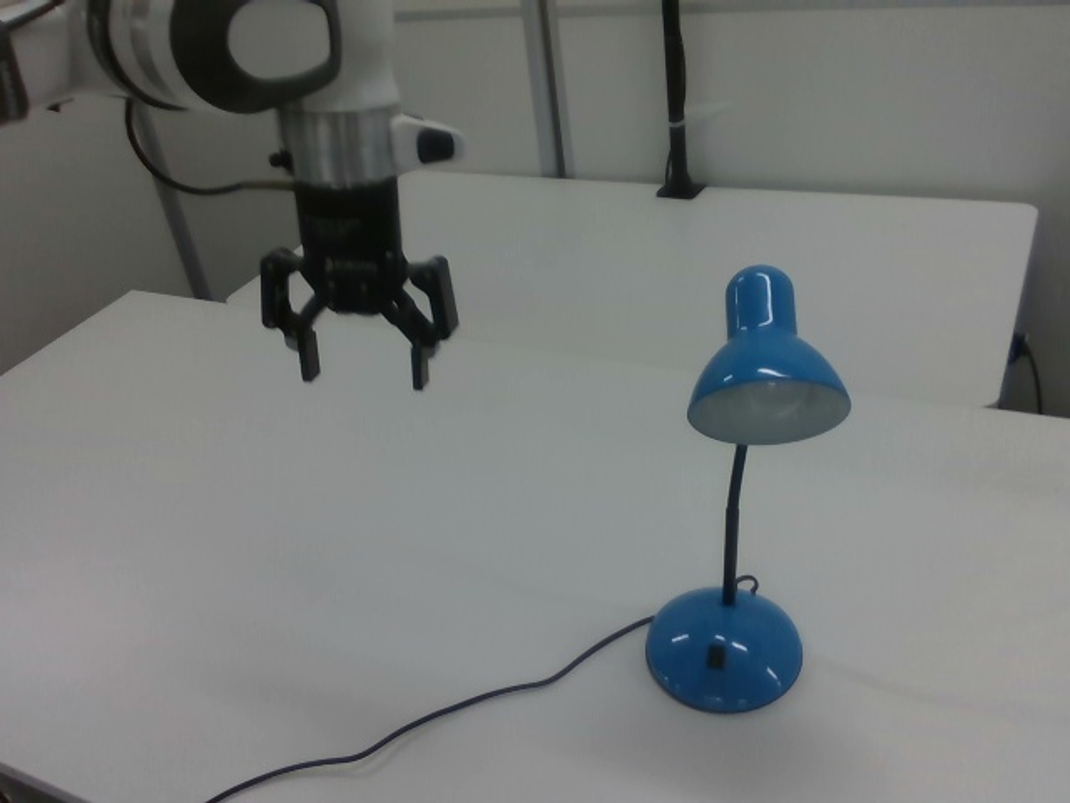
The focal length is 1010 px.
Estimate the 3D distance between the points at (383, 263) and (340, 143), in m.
0.100
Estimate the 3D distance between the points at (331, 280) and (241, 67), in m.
0.192
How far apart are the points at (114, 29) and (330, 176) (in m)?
0.158
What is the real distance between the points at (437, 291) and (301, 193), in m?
0.119
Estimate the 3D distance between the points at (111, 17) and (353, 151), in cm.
16.7
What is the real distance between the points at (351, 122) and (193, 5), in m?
0.131
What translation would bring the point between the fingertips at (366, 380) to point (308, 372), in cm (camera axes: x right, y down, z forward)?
-4.6, -0.7, -0.4
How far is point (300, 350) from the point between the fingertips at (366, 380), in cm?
5.7
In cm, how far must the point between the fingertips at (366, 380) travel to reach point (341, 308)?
6.7
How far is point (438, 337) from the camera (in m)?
0.770
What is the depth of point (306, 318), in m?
0.783
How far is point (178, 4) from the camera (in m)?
0.584
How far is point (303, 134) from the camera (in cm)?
69.0
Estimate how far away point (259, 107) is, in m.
0.633
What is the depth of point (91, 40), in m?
0.649
